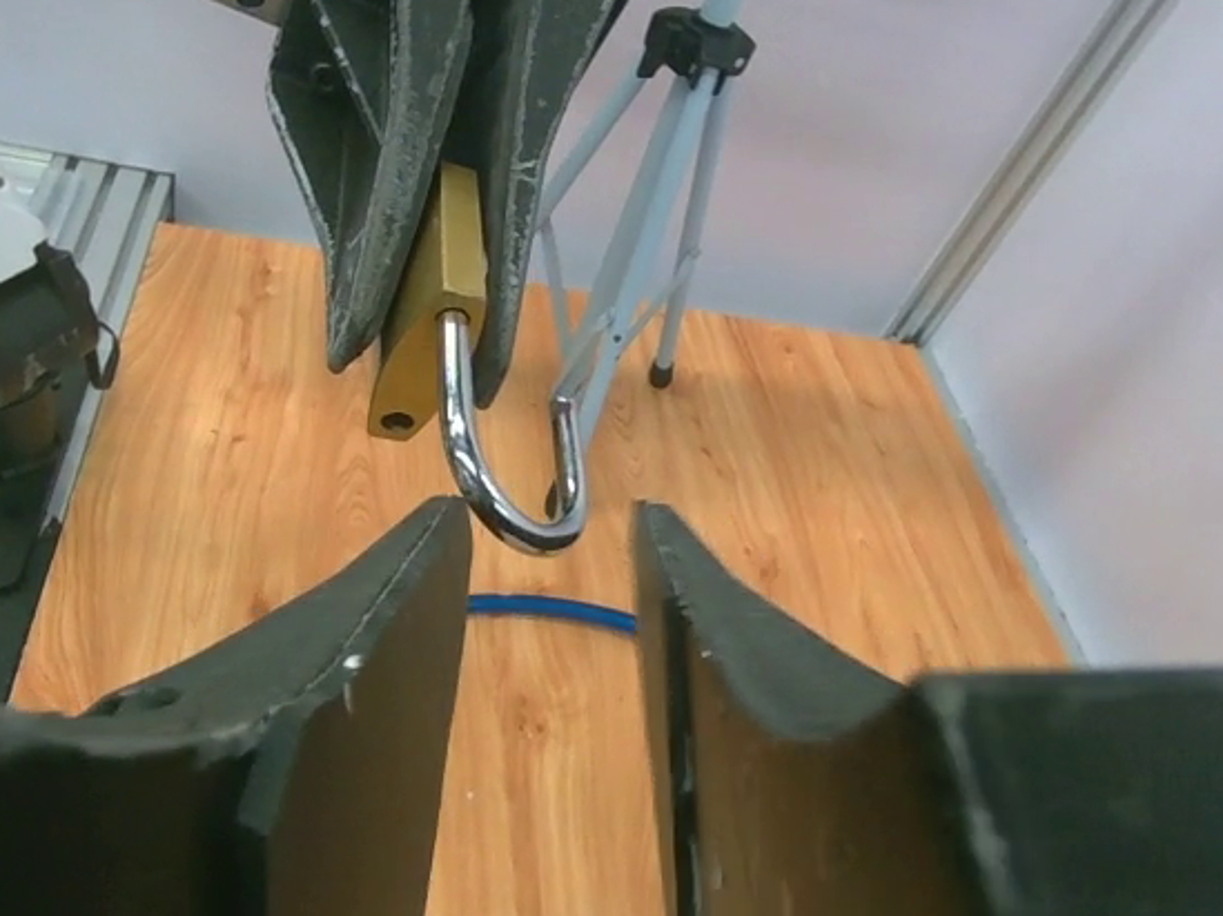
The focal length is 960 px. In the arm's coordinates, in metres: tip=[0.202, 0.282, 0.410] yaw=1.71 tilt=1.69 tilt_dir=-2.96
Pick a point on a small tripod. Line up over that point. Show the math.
Small tripod: pixel (658, 217)
Going straight down, the gripper lands: below the image
Gap right in the image ~ 0.106 m
Gap up in the image ~ 0.400 m
Image right, in the arm's axes = (cos(yaw), sin(yaw)) = (cos(1.71), sin(1.71)) = (-0.139, 0.990)
Image up, in the arm's axes = (-sin(yaw), cos(yaw)) = (-0.990, -0.139)
Move = gap right * image right + gap up * image up = 0.106 * (-0.139, 0.990) + 0.400 * (-0.990, -0.139) = (-0.411, 0.049) m
Target = tip + move = (0.202, 0.282) + (-0.411, 0.049) = (-0.209, 0.331) m
Distance to move = sqrt((-0.411)**2 + 0.049**2) = 0.414 m
Lined up to begin with (within 0.02 m)? 0.414 >= 0.02, so no
